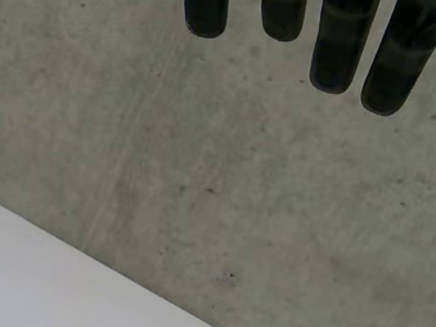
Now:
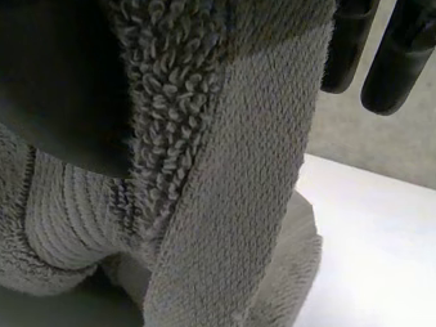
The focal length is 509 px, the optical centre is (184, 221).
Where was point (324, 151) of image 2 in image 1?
out of view
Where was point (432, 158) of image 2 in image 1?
out of view
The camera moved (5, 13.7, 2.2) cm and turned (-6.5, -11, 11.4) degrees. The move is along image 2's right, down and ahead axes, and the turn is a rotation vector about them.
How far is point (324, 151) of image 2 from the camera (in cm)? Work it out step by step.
Same point in image 1: out of view, so can't triangulate
Depth ≈ 65.9 cm
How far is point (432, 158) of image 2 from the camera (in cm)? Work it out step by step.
Same point in image 1: out of view, so can't triangulate
Depth ≈ 61.0 cm
